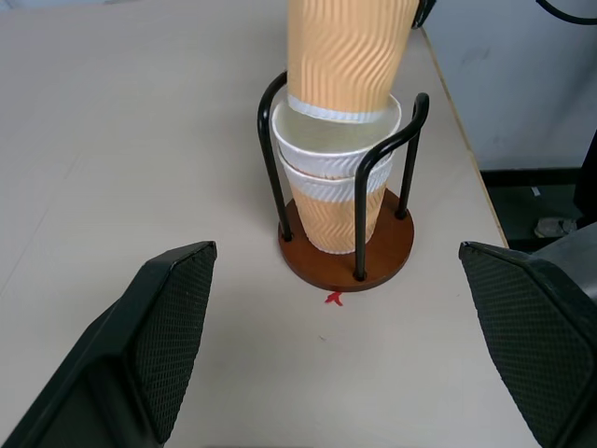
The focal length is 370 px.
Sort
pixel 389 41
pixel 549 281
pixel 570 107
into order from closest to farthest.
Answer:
pixel 549 281 < pixel 389 41 < pixel 570 107

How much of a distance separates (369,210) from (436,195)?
102 millimetres

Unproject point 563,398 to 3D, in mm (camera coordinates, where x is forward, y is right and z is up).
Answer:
(64, 47, -31)

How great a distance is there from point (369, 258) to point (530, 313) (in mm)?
193

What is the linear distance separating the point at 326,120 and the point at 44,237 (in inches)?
10.81

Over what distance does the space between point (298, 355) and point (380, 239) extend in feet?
0.34

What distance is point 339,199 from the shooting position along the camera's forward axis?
215mm

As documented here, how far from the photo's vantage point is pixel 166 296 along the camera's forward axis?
0.07 metres

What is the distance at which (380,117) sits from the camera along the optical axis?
0.646 ft

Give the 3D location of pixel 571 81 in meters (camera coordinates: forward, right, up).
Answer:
(0.878, 0.660, 0.349)

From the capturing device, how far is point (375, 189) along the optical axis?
215mm

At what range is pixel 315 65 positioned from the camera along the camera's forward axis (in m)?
0.17

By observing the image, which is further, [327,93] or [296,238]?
[296,238]

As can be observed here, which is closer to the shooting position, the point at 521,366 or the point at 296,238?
the point at 521,366

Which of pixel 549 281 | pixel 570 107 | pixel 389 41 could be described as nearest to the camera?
pixel 549 281

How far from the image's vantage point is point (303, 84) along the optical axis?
18.2cm

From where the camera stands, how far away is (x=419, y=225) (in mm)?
288

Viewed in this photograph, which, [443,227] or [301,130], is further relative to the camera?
[443,227]

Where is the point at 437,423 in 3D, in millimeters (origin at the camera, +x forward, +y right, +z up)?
(208, 79, -113)

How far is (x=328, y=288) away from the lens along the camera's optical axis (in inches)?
10.26

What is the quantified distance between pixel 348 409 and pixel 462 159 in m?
0.23

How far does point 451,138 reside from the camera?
34.2 centimetres

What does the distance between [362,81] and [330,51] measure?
0.02 metres
